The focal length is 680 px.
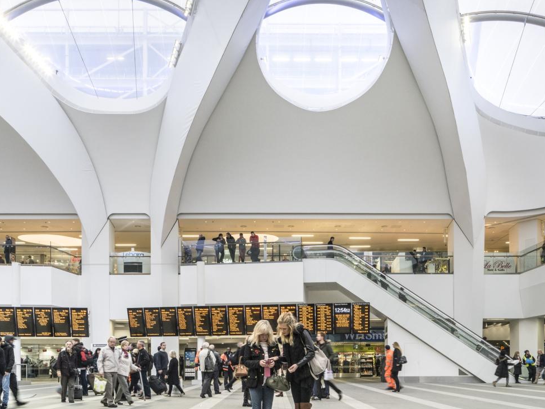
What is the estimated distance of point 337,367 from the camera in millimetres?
34351

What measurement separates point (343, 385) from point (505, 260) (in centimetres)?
1212

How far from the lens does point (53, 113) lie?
2735cm

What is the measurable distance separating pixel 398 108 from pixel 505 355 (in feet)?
36.3

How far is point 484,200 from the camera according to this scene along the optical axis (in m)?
29.1

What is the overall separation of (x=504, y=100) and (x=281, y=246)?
538 inches

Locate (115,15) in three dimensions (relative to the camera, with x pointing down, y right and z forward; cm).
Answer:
(-797, -661, 2862)

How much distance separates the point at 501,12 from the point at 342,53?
6.95 metres

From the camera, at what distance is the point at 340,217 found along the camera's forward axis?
31.5 meters

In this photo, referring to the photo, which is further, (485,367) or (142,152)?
(142,152)

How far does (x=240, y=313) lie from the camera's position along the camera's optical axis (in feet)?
87.1

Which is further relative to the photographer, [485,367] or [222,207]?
[222,207]

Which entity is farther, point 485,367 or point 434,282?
point 434,282

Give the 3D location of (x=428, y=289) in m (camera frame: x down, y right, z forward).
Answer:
(3.80, 7.00, 30.25)

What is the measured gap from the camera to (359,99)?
91.1ft

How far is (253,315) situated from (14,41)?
13.6m

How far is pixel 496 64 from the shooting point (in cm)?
3165

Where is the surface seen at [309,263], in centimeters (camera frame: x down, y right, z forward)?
(240, 152, 2760)

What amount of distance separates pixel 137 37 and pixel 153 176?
19.7ft

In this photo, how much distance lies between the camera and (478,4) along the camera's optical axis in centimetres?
2761

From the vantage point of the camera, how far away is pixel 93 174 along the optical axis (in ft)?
96.7
